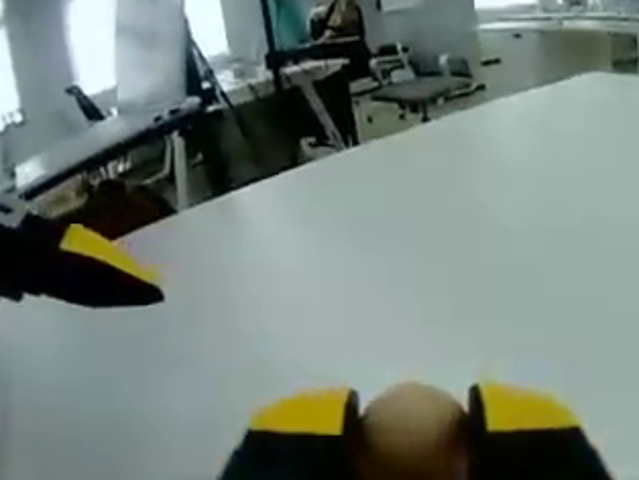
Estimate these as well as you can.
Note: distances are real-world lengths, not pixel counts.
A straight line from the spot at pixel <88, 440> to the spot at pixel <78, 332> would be 131 millimeters long.
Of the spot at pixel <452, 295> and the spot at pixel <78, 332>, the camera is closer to the spot at pixel <452, 295>.
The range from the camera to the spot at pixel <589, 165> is 373 millimeters.
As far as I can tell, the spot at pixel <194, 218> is 491 millimeters from the camera.
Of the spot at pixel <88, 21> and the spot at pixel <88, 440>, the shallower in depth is the spot at pixel <88, 440>.
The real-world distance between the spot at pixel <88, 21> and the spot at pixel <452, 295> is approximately 4316 millimeters.
